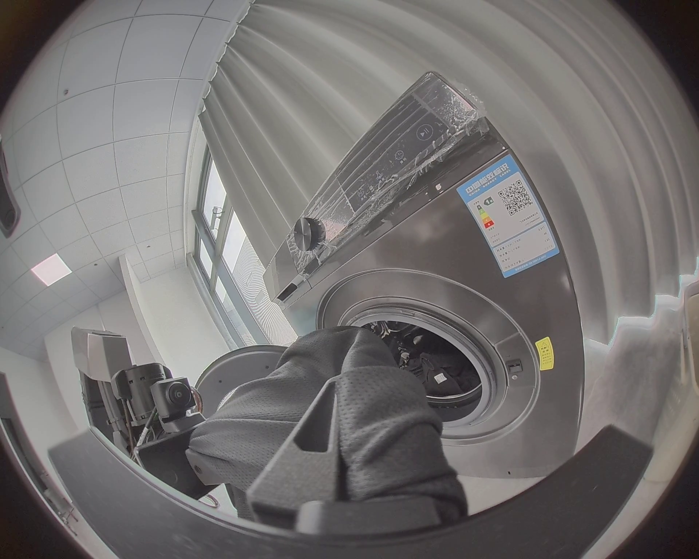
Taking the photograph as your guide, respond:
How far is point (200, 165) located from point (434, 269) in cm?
294.1

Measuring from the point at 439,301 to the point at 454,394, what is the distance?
32.2 centimetres

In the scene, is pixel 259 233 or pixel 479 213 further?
pixel 259 233

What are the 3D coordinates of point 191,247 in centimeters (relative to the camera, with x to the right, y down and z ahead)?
(-306.3, -62.2, 295.6)

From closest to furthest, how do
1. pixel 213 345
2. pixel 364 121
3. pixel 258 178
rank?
pixel 364 121 → pixel 258 178 → pixel 213 345

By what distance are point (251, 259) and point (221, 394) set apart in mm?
1855

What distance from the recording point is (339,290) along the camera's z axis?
347 millimetres

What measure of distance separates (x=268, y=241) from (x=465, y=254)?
43.82 inches

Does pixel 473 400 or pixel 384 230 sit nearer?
pixel 384 230

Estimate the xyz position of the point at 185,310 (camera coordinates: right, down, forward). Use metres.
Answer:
(-3.050, 0.584, 2.788)

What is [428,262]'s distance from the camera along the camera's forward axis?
220 millimetres

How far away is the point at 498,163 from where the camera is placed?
134 millimetres

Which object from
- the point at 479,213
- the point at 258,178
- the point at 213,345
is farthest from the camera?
the point at 213,345

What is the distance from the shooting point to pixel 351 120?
0.629 meters

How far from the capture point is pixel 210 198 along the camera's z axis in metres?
2.056

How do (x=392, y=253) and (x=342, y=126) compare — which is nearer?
(x=392, y=253)

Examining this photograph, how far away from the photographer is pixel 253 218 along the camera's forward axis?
109.0cm

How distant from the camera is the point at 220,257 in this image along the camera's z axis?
242.6 cm

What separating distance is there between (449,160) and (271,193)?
979 mm

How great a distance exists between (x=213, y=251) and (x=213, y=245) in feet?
0.330

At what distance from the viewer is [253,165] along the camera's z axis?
2.977ft

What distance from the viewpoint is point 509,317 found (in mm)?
180

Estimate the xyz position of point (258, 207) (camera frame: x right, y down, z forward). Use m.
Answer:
(-0.551, -0.432, 1.026)
